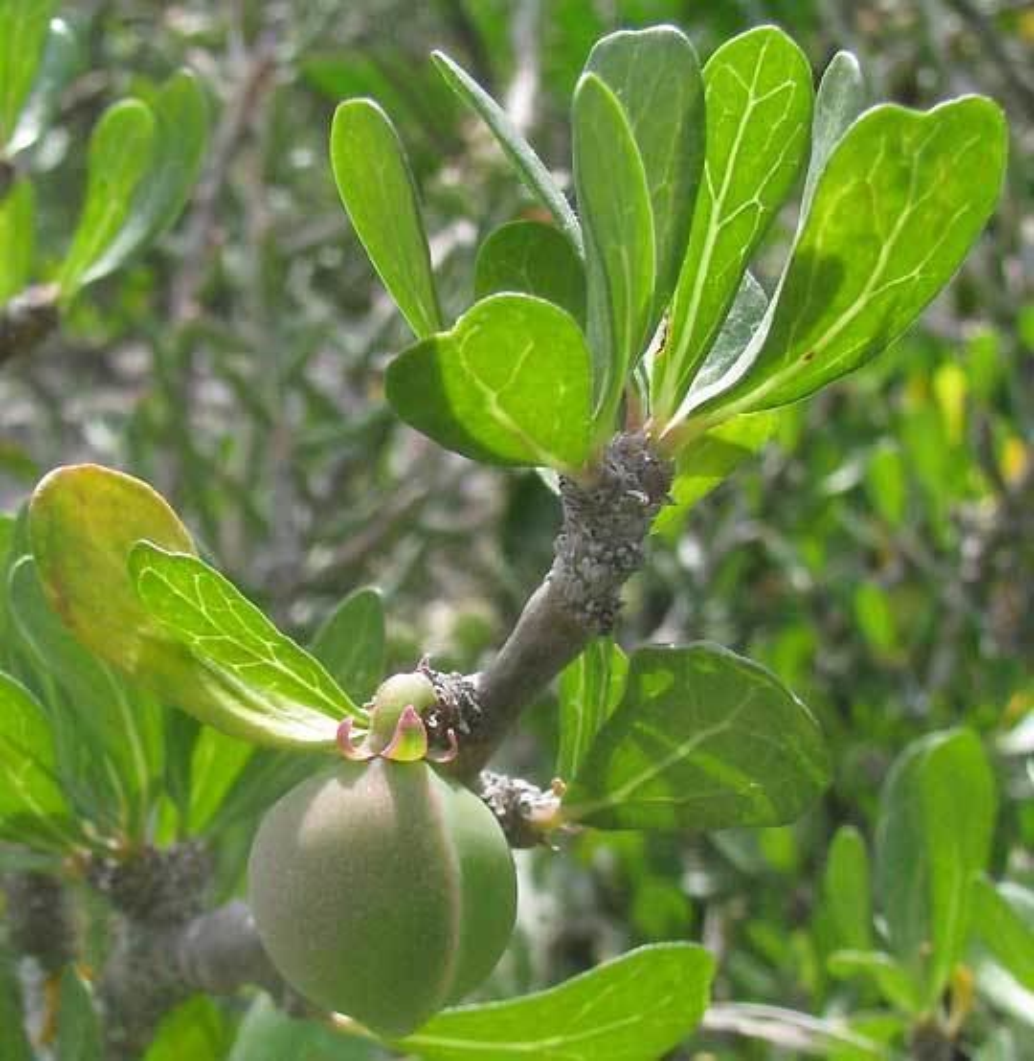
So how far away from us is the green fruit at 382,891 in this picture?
106 millimeters
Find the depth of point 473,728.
115 millimeters
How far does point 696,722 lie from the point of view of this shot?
116 millimeters
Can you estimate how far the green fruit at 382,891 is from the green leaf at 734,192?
36 millimeters
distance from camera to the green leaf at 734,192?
114 millimeters
